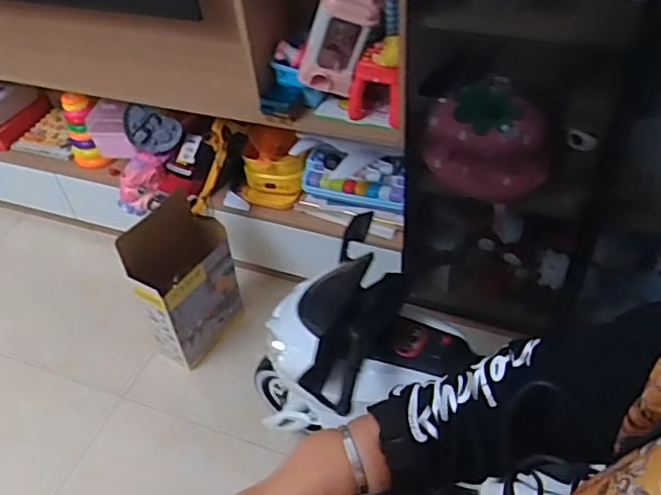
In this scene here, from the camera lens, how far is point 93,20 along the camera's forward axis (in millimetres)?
1826

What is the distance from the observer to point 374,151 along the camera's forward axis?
5.260 ft

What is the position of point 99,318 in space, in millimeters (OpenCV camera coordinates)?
(-696, 215, 1854)

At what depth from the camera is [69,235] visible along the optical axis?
2.298 meters

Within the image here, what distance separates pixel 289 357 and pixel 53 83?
3.955 ft

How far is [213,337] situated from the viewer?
5.927 feet

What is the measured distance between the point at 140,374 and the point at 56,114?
1.094 metres

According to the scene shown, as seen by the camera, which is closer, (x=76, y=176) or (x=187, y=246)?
(x=187, y=246)

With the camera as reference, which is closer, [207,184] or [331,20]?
[331,20]

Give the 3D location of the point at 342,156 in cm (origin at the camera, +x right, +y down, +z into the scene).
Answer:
(3.1, -24.5, 164.6)

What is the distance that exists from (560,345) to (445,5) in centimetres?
97.4

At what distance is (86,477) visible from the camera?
5.100 feet

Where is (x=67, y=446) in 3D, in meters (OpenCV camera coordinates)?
(-0.701, 0.529, 1.638)

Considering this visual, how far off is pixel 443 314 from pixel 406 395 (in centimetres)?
132.3

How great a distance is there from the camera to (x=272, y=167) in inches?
68.42

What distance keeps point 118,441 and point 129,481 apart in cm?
10.5

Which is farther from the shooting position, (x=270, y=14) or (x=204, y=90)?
(x=204, y=90)

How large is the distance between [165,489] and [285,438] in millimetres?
338

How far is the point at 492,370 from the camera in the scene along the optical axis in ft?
1.424

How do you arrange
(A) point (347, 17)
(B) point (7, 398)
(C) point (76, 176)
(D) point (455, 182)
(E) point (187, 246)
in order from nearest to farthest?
(A) point (347, 17) < (D) point (455, 182) < (E) point (187, 246) < (B) point (7, 398) < (C) point (76, 176)

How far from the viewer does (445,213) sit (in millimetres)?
1707

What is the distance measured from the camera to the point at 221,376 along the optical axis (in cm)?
173.5

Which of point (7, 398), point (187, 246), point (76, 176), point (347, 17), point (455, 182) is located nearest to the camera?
point (347, 17)
